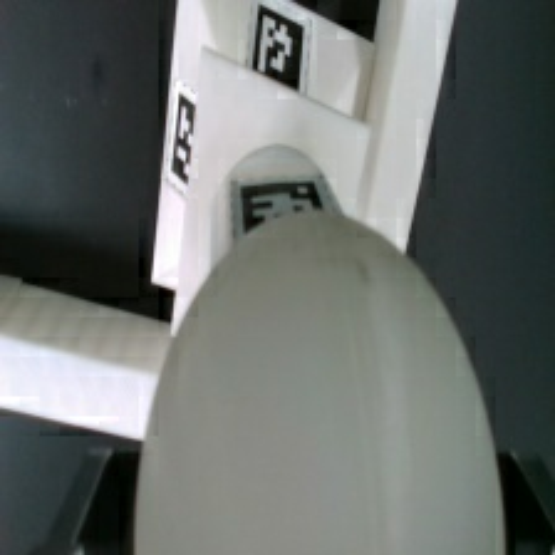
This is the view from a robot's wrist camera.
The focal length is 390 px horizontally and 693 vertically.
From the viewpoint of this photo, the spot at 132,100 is 178 mm away.
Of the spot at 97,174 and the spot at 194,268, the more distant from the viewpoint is the spot at 97,174.
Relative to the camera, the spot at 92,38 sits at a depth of 171 mm.
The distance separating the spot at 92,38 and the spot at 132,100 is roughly 21 mm.
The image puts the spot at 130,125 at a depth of 180 mm.
